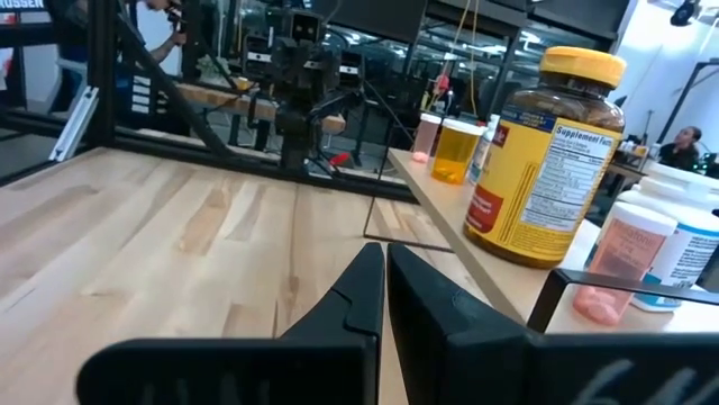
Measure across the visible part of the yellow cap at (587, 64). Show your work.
Physical size ≈ 4.4 cm
Opposite edges: (544, 55), (621, 72)
Size in the image = √((621 - 544)² + (72 - 55)²) = 79 px
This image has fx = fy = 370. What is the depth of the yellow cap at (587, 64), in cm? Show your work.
Depth = focal length · physical size / size in the image = 370 · 4.4 / 79 = 20.6 cm
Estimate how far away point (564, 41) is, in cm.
466.4
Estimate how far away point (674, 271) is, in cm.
21.1
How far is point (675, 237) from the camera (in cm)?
20.6
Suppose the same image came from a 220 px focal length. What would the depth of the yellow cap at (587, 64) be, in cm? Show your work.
Depth = focal length · physical size / size in the image = 220 · 4.4 / 79 = 12.3 cm
